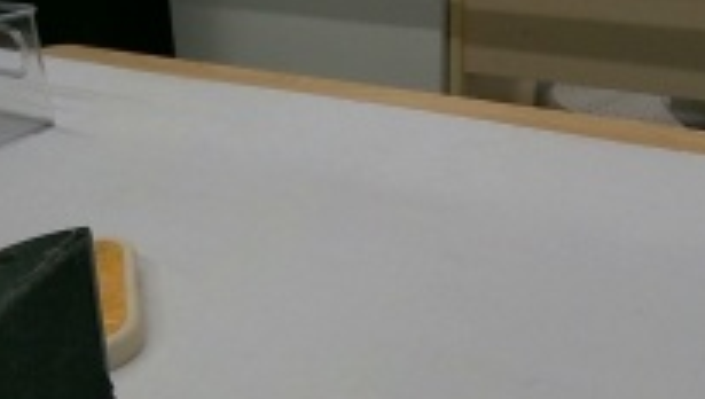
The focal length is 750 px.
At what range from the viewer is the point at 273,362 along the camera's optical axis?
0.254 meters

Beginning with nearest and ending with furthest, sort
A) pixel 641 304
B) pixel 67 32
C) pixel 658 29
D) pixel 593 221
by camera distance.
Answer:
pixel 641 304 → pixel 593 221 → pixel 658 29 → pixel 67 32

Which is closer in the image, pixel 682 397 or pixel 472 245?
pixel 682 397

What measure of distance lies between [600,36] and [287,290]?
4.227 feet

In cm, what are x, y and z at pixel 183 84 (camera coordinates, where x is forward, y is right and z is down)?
(55.0, -12.2, -8.4)

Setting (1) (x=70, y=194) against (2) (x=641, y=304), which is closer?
(2) (x=641, y=304)

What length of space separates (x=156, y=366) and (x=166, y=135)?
226 mm

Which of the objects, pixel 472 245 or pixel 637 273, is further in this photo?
pixel 472 245

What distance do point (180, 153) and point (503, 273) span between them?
0.215 metres

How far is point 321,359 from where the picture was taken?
0.834 ft

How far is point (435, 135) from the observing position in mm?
435

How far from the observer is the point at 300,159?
413 mm

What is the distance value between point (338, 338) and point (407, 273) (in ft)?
0.163

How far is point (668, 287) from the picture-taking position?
28.2 centimetres

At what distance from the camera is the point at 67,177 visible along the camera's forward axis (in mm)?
407

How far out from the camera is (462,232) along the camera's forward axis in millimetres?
331

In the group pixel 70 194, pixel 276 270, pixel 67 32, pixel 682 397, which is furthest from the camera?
pixel 67 32

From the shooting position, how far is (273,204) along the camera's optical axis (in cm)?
36.4

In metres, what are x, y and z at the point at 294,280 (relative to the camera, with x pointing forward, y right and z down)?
(0.300, -0.023, 0.032)

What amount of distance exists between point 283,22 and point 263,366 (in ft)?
5.151

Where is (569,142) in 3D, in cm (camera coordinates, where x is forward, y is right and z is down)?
(41.8, 12.2, -3.2)

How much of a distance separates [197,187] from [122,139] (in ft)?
0.307

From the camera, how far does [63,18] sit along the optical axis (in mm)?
1471
